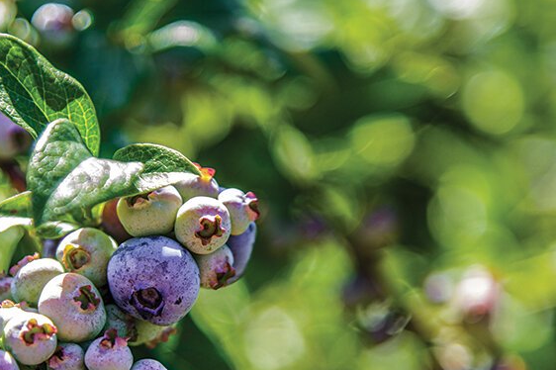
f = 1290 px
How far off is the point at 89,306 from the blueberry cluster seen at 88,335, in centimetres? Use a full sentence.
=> The direct distance between the blueberry cluster seen at 88,335 and the point at 89,306 works out to 0.5 centimetres.
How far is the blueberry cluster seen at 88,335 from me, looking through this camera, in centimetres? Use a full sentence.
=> The z-distance from the camera to the blueberry cluster seen at 88,335 is 20.4 centimetres.
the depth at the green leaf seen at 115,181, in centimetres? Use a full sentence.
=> Measured from the camera, the green leaf seen at 115,181 is 19.4 centimetres away.
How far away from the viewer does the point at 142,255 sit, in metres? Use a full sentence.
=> In this image, the depth of the point at 142,255 is roughly 0.203 metres.
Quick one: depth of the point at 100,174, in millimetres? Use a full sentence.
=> Relative to the camera, the point at 100,174 sits at a depth of 195 millimetres.
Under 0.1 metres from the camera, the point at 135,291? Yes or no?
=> No
